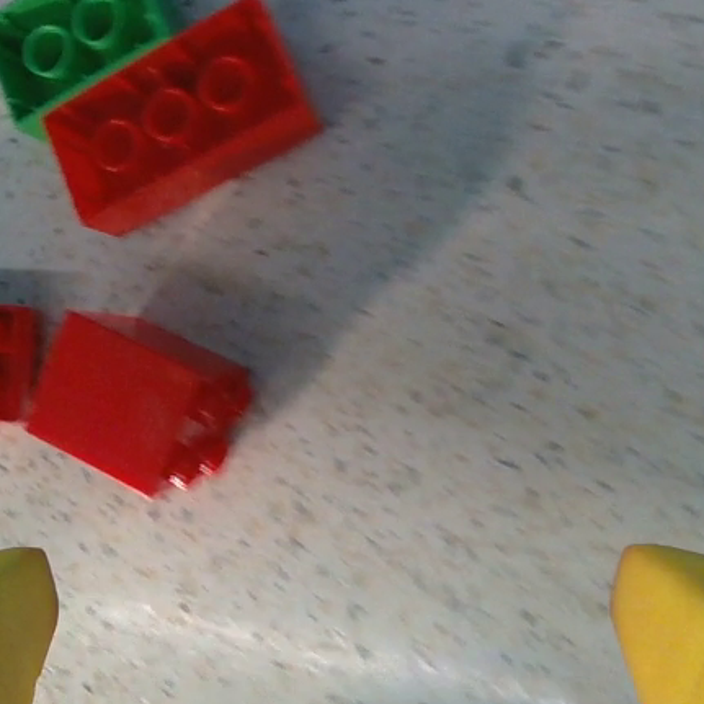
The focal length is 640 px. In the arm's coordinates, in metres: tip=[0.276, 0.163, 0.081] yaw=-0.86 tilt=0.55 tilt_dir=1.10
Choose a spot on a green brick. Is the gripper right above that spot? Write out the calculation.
Green brick: at (103, 10)
Spot straight below the gripper: (396, 491)
Error right in the picture ~ -0.069 m
Error up in the picture ~ 0.122 m
Picture right, in the arm's axes = (cos(yaw), sin(yaw)) = (cos(-0.86), sin(-0.86)) = (0.652, -0.758)
Picture up, in the arm's axes = (-sin(yaw), cos(yaw)) = (0.758, 0.652)
Move = error right * picture right + error up * picture up = -0.069 * (0.652, -0.758) + 0.122 * (0.758, 0.652) = (0.047, 0.132) m
Target = tip + move = (0.276, 0.163) + (0.047, 0.132) = (0.323, 0.295) m
Distance to move = sqrt(0.047**2 + 0.132**2) = 0.140 m
Lined up (within 0.02 m)? 0.140 >= 0.02, so no
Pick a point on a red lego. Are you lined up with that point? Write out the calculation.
Red lego: at (213, 103)
Spot straight below the gripper: (396, 491)
Error right in the picture ~ -0.039 m
Error up in the picture ~ 0.094 m
Picture right, in the arm's axes = (cos(yaw), sin(yaw)) = (cos(-0.86), sin(-0.86)) = (0.652, -0.758)
Picture up, in the arm's axes = (-sin(yaw), cos(yaw)) = (0.758, 0.652)
Move = error right * picture right + error up * picture up = -0.039 * (0.652, -0.758) + 0.094 * (0.758, 0.652) = (0.046, 0.091) m
Target = tip + move = (0.276, 0.163) + (0.046, 0.091) = (0.322, 0.254) m
Distance to move = sqrt(0.046**2 + 0.091**2) = 0.102 m
Lined up (within 0.02 m)? 0.102 >= 0.02, so no
